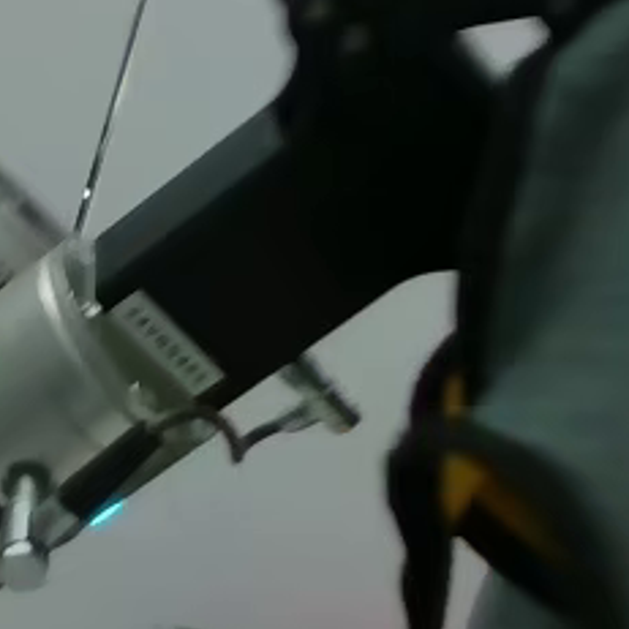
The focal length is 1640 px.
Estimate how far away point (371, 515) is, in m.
0.770
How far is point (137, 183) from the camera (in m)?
0.749
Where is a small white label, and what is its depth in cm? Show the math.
Position in the image: (140, 314)
Edge pixels: (122, 302), (213, 384)
Size in pixels = sqrt((213 - 122)**2 + (384 - 302)**2) = 122 px
Physical size ~ 2.7 cm
Depth = focal length * physical size / size in pixels = 1640 * 2.7 / 122 = 36.3 cm
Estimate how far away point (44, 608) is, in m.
0.740
